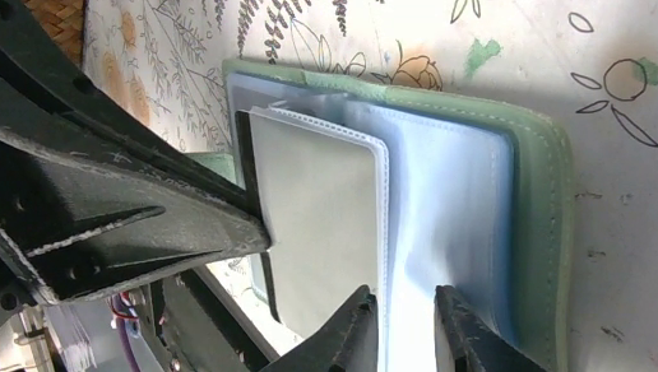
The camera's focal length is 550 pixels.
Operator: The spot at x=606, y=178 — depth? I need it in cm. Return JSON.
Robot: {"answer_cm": 10.6}
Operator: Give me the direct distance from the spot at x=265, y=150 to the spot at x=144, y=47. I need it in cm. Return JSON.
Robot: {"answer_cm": 15.6}
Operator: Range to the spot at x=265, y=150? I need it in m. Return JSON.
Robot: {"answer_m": 0.179}
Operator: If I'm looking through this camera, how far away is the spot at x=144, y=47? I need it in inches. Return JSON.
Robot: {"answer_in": 11.9}
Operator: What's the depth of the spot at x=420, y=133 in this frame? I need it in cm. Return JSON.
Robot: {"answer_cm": 13.7}
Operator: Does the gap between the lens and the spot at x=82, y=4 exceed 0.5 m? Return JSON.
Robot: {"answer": false}
